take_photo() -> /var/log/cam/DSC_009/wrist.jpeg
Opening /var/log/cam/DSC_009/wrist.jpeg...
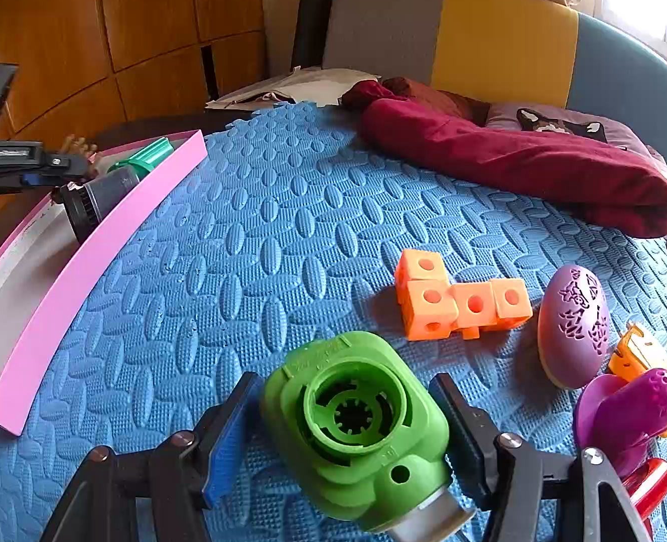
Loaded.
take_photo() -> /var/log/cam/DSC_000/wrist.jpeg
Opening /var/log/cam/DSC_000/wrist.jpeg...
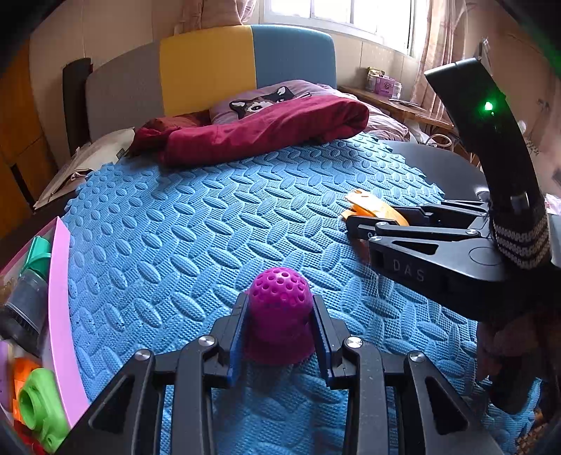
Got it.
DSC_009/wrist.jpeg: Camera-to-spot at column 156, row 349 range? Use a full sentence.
Seen from the camera, the spot at column 156, row 349 lies at a depth of 13.5 centimeters.
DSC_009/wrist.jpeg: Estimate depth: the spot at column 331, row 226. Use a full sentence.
From the lens, the spot at column 331, row 226 is about 19.5 centimeters away.
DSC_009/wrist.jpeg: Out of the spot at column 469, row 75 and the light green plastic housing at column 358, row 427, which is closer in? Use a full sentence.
Between the spot at column 469, row 75 and the light green plastic housing at column 358, row 427, the one closer to the camera is the light green plastic housing at column 358, row 427.
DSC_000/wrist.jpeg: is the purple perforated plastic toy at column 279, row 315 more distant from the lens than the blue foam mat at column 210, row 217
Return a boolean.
False
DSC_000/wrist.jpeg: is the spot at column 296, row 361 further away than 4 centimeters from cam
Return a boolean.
True
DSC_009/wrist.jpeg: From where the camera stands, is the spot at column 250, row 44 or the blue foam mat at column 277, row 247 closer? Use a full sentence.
For the spot at column 250, row 44 versus the blue foam mat at column 277, row 247, closer to the camera is the blue foam mat at column 277, row 247.
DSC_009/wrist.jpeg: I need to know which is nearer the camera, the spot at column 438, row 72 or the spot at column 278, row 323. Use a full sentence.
The spot at column 438, row 72 and the spot at column 278, row 323 differ in depth, and the closer of them is the spot at column 278, row 323.
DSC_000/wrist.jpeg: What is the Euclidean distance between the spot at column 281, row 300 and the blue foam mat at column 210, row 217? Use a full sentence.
The spot at column 281, row 300 and the blue foam mat at column 210, row 217 are 12.4 centimeters apart.
